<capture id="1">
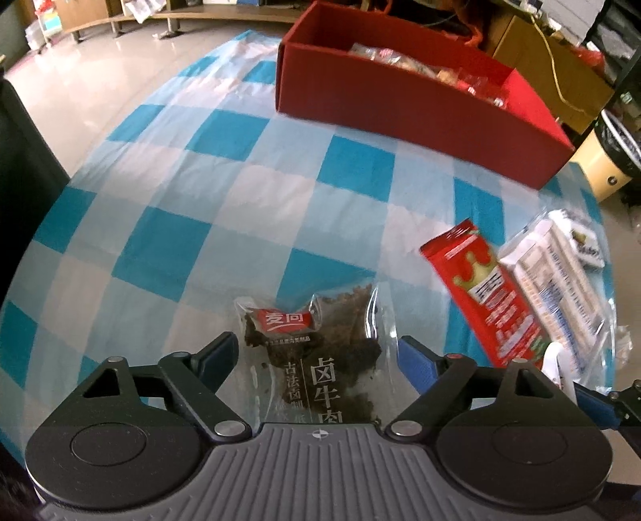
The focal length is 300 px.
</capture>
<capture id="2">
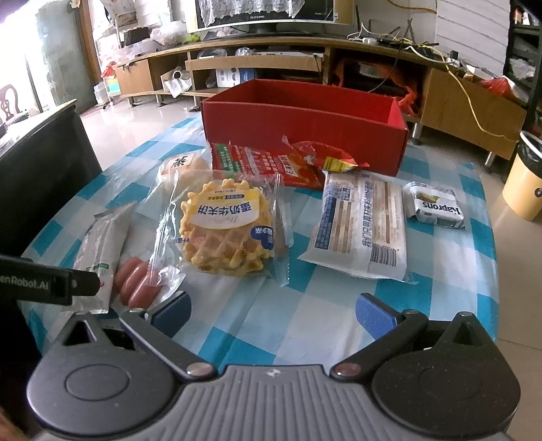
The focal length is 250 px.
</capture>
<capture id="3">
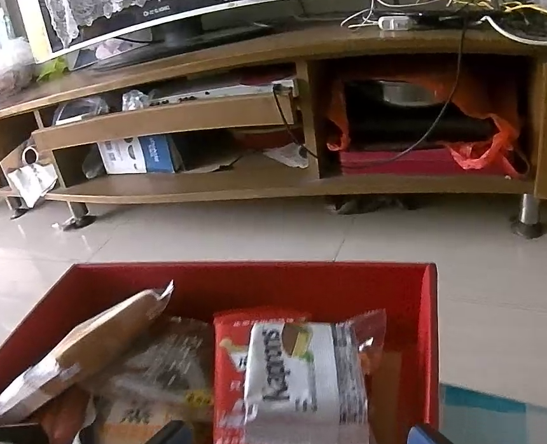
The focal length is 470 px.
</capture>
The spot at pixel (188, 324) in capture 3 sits 34.3cm from the camera.
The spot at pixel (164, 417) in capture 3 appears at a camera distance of 24.3cm.
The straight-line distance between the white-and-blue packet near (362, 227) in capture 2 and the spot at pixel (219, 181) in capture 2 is 13.6cm.
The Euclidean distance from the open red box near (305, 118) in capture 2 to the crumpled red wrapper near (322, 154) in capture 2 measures 6.8cm.
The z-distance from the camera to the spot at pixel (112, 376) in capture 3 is 26.5cm.
